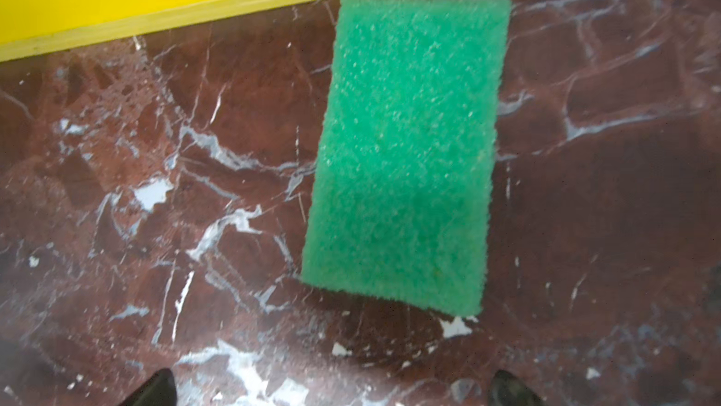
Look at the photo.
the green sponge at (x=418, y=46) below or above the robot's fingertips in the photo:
above
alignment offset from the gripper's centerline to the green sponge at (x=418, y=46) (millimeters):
39 right, then 85 up
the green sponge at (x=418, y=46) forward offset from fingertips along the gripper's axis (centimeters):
8
